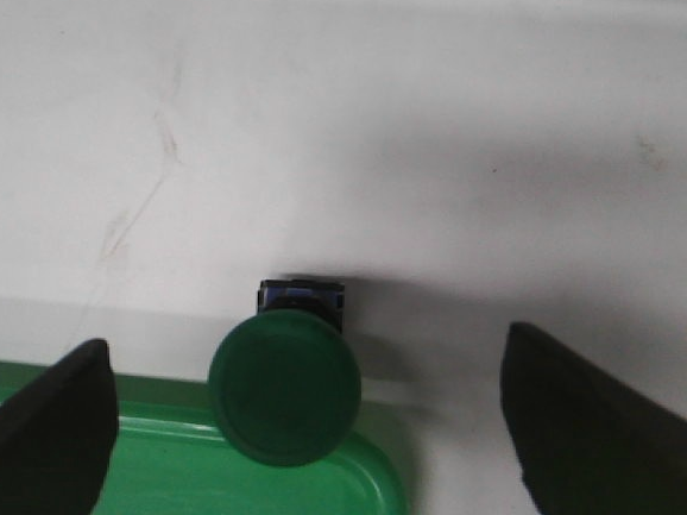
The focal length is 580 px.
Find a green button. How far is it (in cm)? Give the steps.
Position in the image: (284, 372)
Opposite edges: (250, 319), (319, 457)
Size in the image = sqrt((319 - 250)^2 + (457 - 319)^2) = 154 px
True size: about 3.8 cm
Distance = focal length * true size / size in the image = 580 * 3.8 / 154 = 14.3 cm
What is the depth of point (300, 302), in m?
0.19
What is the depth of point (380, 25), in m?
0.22
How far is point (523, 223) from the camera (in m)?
0.22
